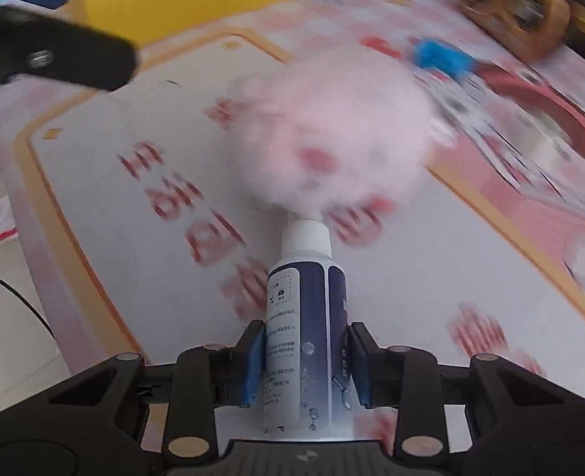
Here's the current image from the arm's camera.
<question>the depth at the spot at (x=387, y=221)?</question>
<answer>20.9 cm.</answer>
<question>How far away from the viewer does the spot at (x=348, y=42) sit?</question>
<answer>The camera is 30.4 cm from the spot at (x=348, y=42).</answer>
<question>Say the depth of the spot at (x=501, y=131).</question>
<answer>The spot at (x=501, y=131) sits about 25.8 cm away.</answer>
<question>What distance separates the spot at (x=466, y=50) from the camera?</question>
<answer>I'd say 31.8 cm.</answer>
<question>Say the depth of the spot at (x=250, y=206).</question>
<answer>That's 20.9 cm.</answer>
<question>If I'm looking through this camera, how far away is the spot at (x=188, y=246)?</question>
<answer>Roughly 19.5 cm.</answer>
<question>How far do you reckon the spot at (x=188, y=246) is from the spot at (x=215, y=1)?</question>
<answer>Just about 23.6 cm.</answer>
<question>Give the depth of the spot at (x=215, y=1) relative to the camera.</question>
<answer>About 30.0 cm from the camera.</answer>
